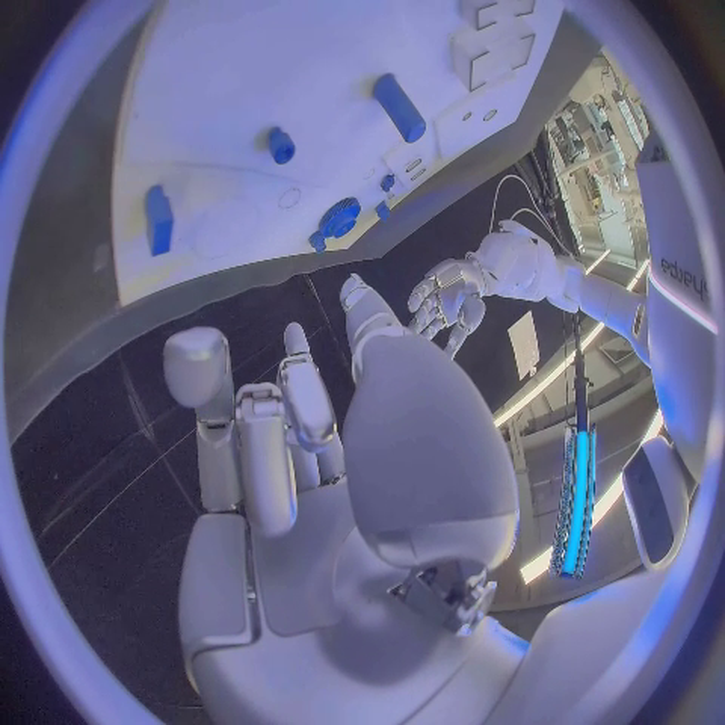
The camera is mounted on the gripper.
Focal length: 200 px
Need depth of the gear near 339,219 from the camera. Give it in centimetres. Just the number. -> 23.2
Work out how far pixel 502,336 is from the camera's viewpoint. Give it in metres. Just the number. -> 1.021
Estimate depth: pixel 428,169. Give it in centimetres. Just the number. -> 24.0
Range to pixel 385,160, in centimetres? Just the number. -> 18.0
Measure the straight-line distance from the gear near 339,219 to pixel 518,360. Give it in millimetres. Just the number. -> 1308
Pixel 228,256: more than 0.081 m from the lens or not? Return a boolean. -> true
